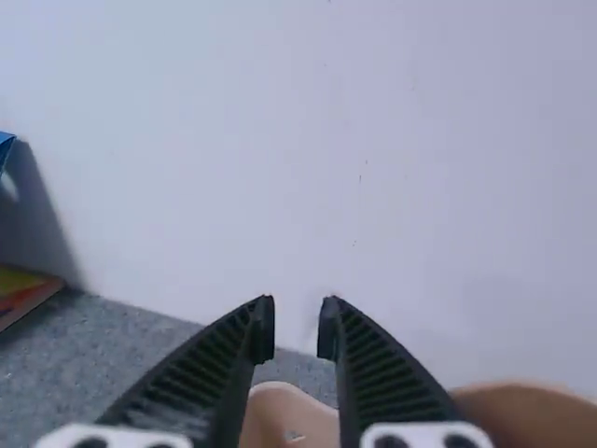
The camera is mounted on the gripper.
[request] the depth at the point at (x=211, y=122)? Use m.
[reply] 0.319
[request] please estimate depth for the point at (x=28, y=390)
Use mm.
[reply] 383
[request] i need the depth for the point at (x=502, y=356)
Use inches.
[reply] 12.7
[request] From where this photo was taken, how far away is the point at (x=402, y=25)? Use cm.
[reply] 23.8
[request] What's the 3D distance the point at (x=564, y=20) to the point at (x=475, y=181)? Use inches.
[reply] 3.8
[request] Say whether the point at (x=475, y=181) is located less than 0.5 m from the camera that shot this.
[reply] yes
